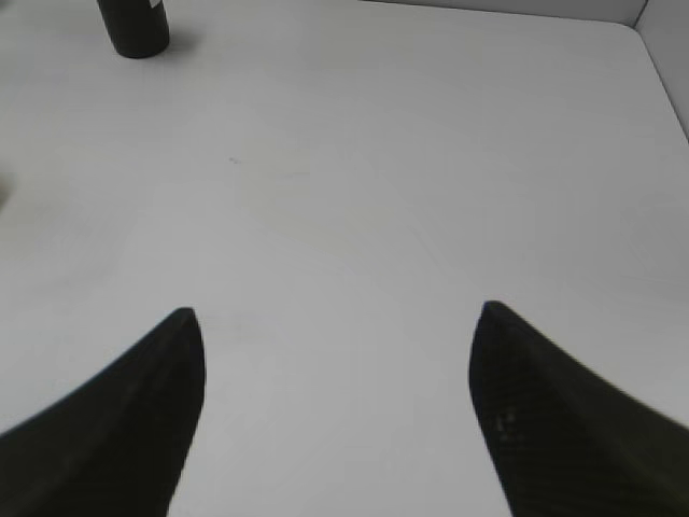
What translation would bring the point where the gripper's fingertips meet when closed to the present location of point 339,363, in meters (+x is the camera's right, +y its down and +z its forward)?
(-0.003, 0.055, 0.220)

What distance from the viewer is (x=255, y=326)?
35.6cm

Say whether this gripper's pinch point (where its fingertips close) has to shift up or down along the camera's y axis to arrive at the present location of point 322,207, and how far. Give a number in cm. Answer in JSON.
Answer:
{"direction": "up", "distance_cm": 5.1}

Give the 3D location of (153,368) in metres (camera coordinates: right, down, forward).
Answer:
(-0.033, 0.022, 0.092)

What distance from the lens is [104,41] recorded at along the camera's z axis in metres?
0.55

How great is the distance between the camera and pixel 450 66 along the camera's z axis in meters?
0.54

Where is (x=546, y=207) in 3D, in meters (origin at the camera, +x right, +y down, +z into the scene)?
(0.160, -0.025, 0.426)

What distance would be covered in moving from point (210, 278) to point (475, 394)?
28.8cm

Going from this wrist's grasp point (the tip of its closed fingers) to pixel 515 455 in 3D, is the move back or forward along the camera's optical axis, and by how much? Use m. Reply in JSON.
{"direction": "back", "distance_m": 0.023}

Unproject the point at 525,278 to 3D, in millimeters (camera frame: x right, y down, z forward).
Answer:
(130, 29, 384)

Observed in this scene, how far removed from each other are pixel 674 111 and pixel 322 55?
13.62 inches

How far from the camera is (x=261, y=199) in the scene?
0.42 m

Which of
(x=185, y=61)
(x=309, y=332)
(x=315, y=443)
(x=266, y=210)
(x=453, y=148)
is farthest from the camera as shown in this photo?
(x=185, y=61)

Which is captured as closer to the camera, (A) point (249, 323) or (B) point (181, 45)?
(A) point (249, 323)

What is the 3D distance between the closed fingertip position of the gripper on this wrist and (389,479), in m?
0.21

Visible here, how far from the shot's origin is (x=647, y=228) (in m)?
0.41

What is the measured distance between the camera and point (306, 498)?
0.963 ft

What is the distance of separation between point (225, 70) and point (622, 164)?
1.240ft

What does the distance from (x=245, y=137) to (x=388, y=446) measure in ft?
0.94

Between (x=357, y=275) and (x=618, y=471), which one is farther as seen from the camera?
(x=357, y=275)

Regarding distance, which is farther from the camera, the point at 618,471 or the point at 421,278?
the point at 421,278

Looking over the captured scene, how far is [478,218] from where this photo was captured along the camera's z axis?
418 millimetres

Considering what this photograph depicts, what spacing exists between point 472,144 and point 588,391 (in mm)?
408

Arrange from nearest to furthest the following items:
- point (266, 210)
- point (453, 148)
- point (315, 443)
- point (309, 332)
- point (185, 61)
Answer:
1. point (315, 443)
2. point (309, 332)
3. point (266, 210)
4. point (453, 148)
5. point (185, 61)

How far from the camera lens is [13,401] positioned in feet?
1.06

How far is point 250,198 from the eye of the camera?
42.5 cm

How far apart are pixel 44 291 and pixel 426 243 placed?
274 millimetres
